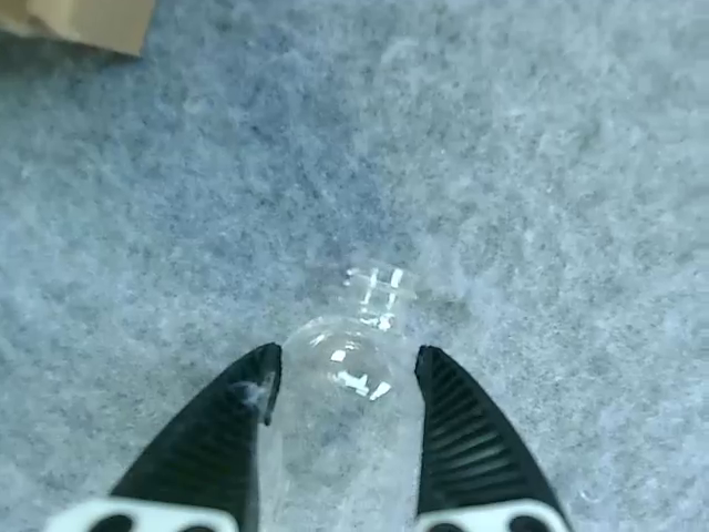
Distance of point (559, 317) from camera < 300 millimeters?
Yep
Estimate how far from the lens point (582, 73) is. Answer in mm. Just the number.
123
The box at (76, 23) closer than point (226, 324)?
Yep
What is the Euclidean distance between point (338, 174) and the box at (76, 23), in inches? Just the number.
2.5
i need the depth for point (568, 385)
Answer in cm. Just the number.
15.0
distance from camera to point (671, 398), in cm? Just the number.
15.4
